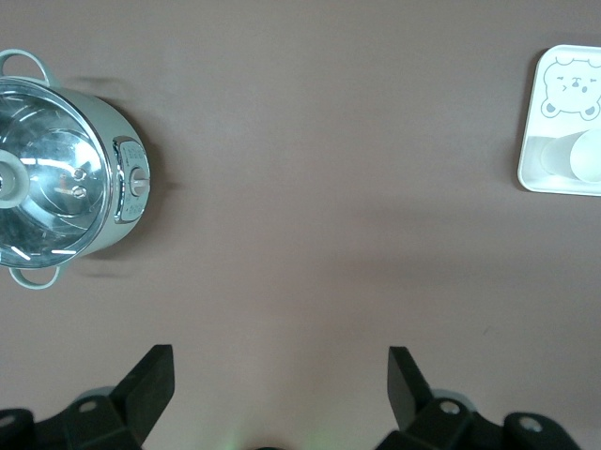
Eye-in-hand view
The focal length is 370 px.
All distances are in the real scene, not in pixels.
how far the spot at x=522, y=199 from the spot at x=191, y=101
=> Looks like 0.559 m.
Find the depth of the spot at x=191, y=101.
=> Maybe 0.570 m.
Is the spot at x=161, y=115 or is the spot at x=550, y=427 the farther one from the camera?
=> the spot at x=161, y=115
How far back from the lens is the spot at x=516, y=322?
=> Estimated at 0.634 m.
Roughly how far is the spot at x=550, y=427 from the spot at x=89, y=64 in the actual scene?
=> ~0.686 m
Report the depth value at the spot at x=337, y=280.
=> It's about 0.622 m away.
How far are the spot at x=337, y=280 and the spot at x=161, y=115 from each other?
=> About 0.393 m, straight-line.
